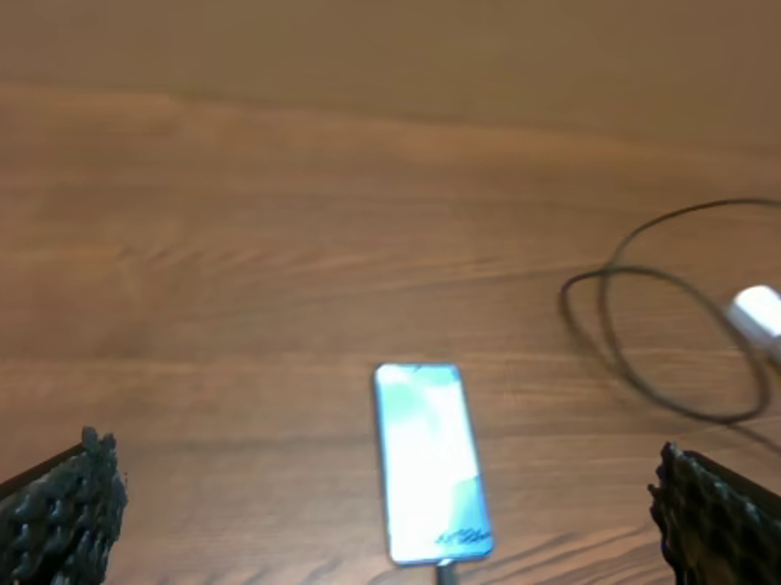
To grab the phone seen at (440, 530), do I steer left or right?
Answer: right
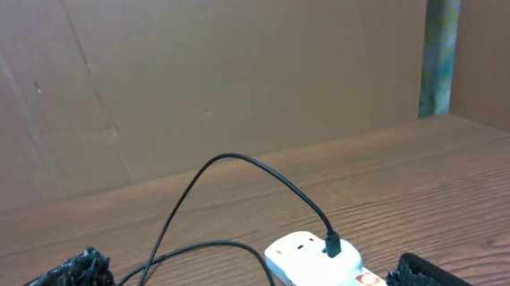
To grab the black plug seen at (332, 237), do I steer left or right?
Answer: right
